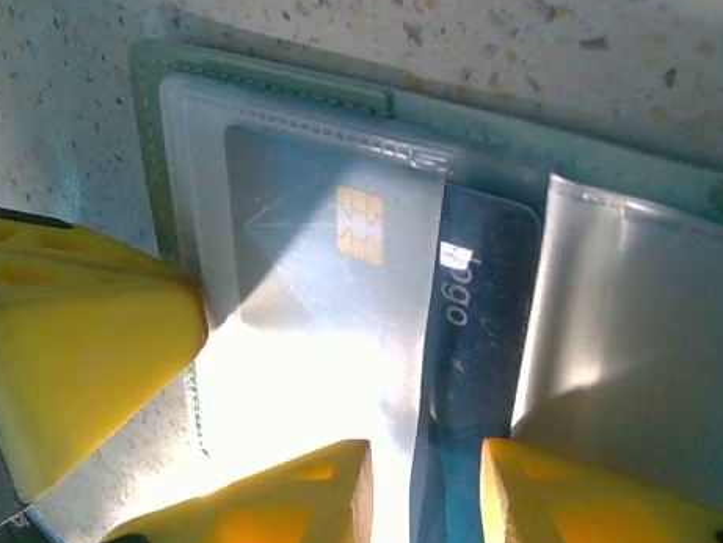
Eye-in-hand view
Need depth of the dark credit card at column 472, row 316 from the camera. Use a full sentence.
The distance between the lens and the dark credit card at column 472, row 316 is 8.6 cm.
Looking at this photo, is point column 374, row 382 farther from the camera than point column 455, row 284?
Yes.
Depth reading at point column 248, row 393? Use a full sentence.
In camera coordinates, point column 248, row 393 has a depth of 13.3 cm.
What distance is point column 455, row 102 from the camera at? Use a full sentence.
In camera coordinates, point column 455, row 102 has a depth of 8.2 cm.
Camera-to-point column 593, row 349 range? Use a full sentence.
The z-distance from the camera to point column 593, row 349 is 7.5 cm.
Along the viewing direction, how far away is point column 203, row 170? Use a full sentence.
Looking through the camera, point column 203, row 170 is about 11.5 cm away.
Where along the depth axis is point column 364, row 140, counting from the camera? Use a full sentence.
Judging by eye, point column 364, row 140 is 8.7 cm from the camera.
